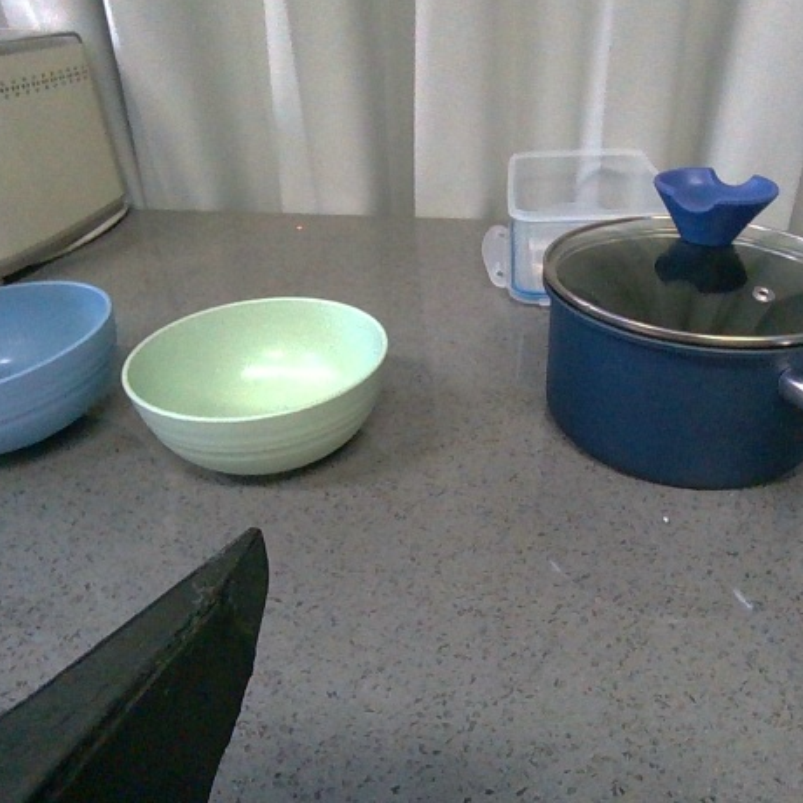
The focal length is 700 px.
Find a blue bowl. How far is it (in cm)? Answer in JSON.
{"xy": [6, 393], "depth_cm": 32.5}
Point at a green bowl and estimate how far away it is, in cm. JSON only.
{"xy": [255, 384], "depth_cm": 41.6}
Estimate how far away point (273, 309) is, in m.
0.42
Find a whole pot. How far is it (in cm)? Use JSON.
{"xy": [693, 376], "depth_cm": 31.3}
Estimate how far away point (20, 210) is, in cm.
58.4
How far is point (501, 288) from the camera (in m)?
0.58
